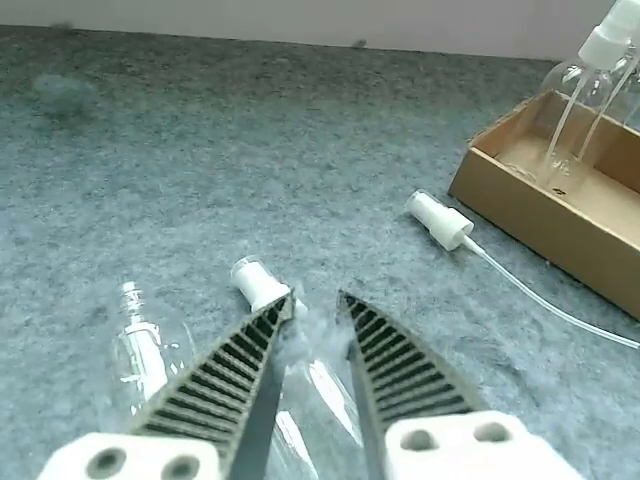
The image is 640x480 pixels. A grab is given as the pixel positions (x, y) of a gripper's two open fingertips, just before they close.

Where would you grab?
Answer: [[475, 279], [504, 258]]

